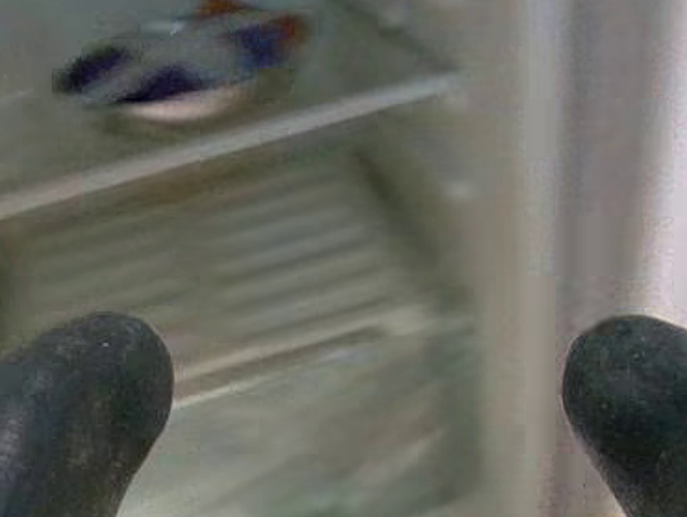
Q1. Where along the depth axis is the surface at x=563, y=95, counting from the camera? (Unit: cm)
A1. 35cm, roughly.

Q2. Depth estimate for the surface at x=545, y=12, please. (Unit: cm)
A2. About 35cm.

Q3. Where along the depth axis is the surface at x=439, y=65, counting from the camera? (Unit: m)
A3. I'd say 0.46m.

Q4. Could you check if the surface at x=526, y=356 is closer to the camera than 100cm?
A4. Yep.

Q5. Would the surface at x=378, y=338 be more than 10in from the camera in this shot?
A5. Yep.

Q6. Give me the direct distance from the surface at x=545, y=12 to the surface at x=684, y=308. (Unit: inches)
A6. About 6in apart.

